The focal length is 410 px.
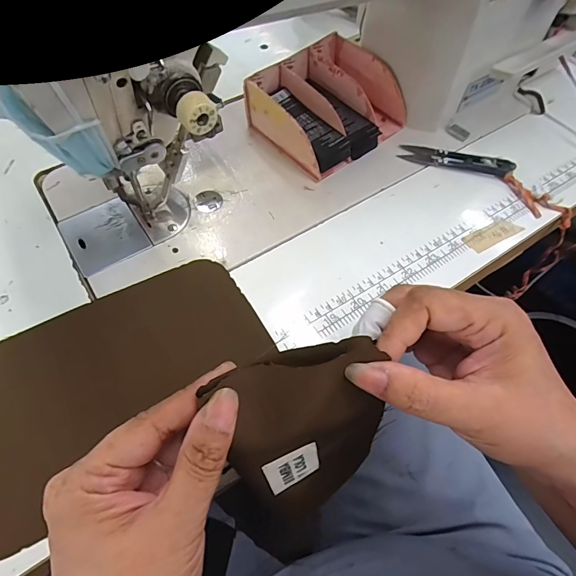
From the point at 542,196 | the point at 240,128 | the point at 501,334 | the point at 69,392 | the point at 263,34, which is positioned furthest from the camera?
the point at 263,34

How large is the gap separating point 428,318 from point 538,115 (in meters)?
0.357

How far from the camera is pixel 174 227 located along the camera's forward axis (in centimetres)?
33.4

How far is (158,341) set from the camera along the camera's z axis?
0.928 ft

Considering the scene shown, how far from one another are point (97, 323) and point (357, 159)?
0.852 feet

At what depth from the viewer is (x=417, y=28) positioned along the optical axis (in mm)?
349

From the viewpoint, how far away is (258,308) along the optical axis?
29.7 cm

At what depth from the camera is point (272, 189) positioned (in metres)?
0.357

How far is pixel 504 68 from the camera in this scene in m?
0.338

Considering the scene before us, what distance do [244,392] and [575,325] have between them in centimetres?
88.4

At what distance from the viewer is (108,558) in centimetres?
15.6

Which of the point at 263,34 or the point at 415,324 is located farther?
the point at 263,34

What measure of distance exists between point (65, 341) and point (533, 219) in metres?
0.377

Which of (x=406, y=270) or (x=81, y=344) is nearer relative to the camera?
(x=81, y=344)

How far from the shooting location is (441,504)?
15.24 inches

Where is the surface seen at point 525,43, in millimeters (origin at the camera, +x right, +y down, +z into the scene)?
(223, -229, 381)

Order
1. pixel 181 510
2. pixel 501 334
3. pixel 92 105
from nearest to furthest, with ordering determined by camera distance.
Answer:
pixel 181 510 < pixel 501 334 < pixel 92 105

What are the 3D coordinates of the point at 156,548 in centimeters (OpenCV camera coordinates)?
(-5.1, 10.1, 15.8)

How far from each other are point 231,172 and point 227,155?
2.2 centimetres

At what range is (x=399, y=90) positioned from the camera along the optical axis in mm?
378

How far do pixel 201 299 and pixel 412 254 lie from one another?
0.557 ft

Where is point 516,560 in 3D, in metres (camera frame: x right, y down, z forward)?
(0.190, 0.226, 0.337)

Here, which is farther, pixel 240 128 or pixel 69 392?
pixel 240 128
